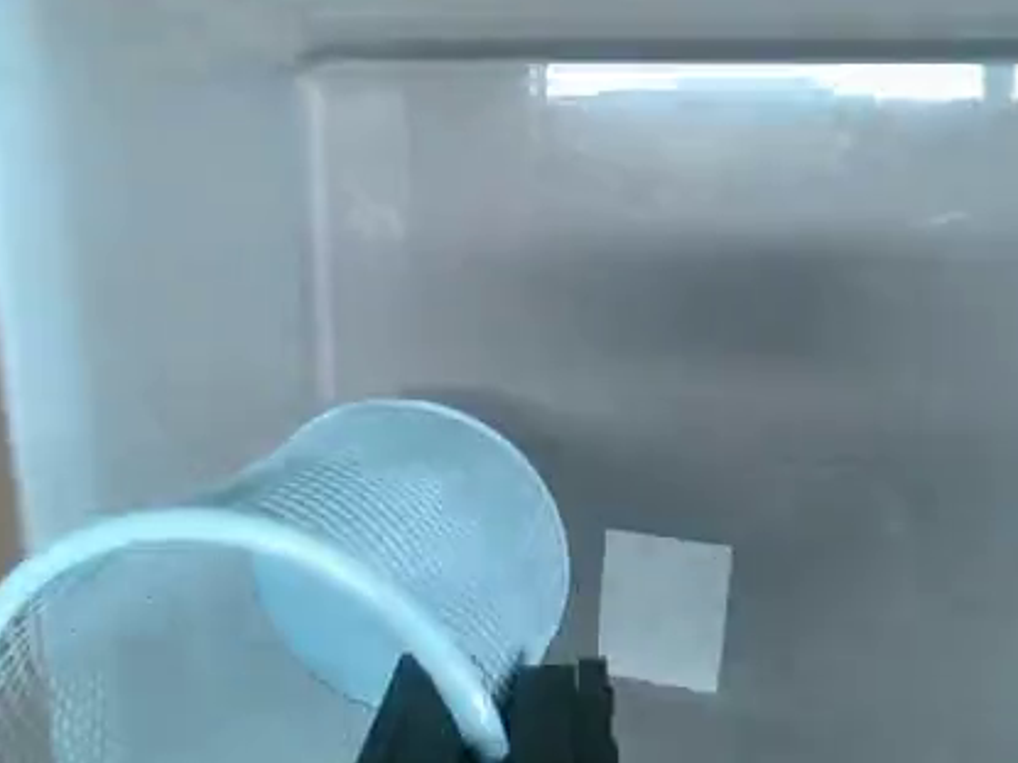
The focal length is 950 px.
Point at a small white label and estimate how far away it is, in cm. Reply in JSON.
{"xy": [665, 585], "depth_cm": 26.8}
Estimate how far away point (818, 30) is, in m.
0.227
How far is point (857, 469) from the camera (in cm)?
25.0
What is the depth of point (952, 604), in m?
0.253
